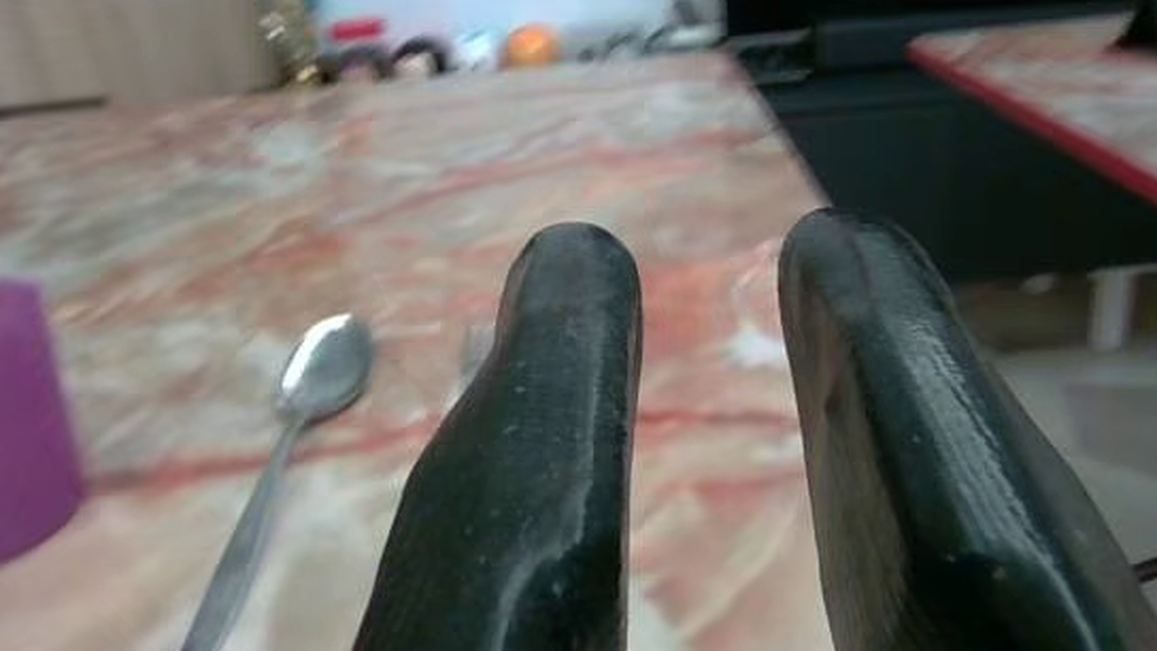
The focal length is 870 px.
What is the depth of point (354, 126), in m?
0.775
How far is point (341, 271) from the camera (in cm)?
46.2
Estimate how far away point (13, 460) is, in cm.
27.1
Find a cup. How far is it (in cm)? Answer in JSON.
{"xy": [22, 473], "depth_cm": 27.2}
